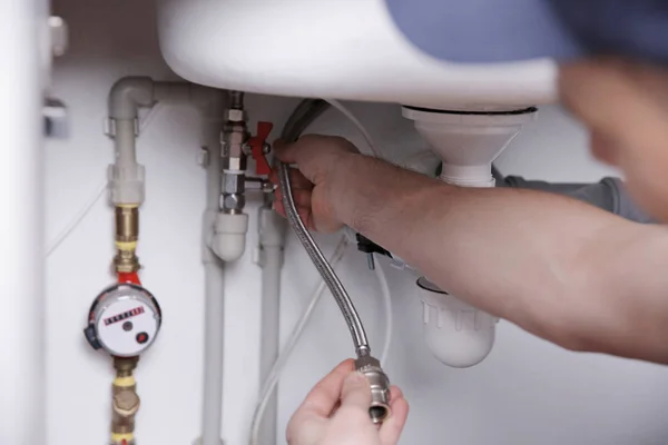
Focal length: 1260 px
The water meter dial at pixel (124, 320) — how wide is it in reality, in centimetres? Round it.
around 7 cm
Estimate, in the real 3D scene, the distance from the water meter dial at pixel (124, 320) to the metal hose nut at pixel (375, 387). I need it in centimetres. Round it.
around 34 cm
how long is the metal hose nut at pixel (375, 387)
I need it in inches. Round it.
around 2 in
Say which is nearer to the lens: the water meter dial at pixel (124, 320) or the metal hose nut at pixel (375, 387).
the metal hose nut
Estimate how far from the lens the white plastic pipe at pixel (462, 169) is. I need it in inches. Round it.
around 41 in
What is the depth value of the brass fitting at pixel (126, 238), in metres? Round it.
around 1.20 m
